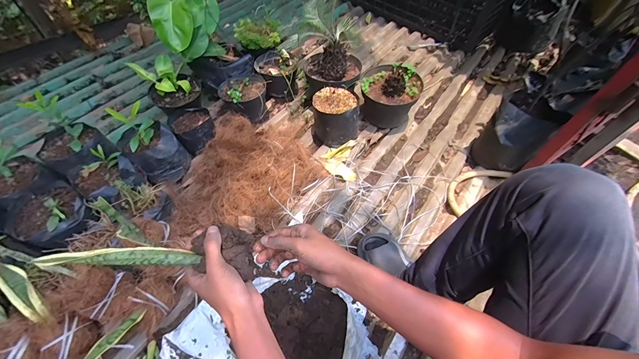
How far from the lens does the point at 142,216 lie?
700 millimetres

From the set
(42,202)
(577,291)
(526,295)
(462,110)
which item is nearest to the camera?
(577,291)

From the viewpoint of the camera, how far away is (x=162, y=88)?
2.872 ft

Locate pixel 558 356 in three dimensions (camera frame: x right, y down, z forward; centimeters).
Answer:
(24.7, 18.4, 28.2)

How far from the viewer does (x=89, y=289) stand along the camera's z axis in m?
0.585

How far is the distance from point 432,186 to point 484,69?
2.637ft

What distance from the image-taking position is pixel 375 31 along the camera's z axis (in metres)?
1.522

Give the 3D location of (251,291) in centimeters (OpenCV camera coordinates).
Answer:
(-9.2, 15.2, 36.9)

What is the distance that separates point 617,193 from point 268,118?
0.977 meters

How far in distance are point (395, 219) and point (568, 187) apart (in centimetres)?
51.2

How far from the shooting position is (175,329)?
2.022ft

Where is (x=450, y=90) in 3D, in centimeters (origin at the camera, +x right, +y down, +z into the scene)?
(56.4, -38.5, 117.4)

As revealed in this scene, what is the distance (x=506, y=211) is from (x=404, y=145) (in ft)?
2.151

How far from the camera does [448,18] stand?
136.2 centimetres

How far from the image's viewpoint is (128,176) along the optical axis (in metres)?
0.760

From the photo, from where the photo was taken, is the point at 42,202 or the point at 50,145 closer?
the point at 42,202

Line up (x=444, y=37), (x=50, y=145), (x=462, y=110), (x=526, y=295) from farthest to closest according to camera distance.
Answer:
(x=444, y=37), (x=462, y=110), (x=50, y=145), (x=526, y=295)

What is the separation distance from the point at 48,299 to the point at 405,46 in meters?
1.571

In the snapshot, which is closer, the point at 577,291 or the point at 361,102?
the point at 577,291

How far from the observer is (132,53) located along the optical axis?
4.287 ft

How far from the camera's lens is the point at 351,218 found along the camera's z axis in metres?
0.806

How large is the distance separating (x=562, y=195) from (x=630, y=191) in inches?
35.55
